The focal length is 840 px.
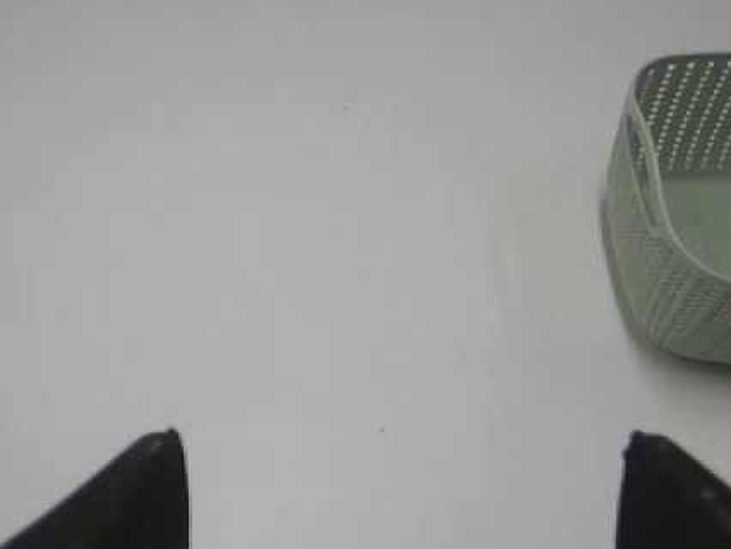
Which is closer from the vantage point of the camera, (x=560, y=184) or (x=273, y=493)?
(x=273, y=493)

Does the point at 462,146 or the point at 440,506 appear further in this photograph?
the point at 462,146

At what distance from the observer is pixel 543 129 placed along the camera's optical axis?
51.0 cm

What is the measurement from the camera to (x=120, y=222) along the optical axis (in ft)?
1.465

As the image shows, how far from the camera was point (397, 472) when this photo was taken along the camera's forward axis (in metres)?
0.377

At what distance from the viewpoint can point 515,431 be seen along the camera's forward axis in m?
0.393

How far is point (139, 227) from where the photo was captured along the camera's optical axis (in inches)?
17.53

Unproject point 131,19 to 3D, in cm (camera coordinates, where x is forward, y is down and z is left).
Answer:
(53.9, -16.1, 14.8)

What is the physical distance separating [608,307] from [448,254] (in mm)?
87

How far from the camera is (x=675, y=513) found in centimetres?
9.7

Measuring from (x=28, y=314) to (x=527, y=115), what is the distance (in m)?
0.305

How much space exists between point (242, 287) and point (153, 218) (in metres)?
0.065

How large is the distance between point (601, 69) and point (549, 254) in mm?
162

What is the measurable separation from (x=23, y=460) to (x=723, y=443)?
317 millimetres

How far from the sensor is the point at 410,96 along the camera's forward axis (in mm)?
518

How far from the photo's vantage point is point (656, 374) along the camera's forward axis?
16.39 inches

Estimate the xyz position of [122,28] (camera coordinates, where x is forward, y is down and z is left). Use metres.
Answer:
(0.534, -0.154, 0.152)

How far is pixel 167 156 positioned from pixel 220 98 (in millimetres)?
55

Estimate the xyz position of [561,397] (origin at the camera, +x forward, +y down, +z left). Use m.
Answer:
(0.404, 0.059, -0.094)

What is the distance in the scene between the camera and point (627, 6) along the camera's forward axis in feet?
1.926
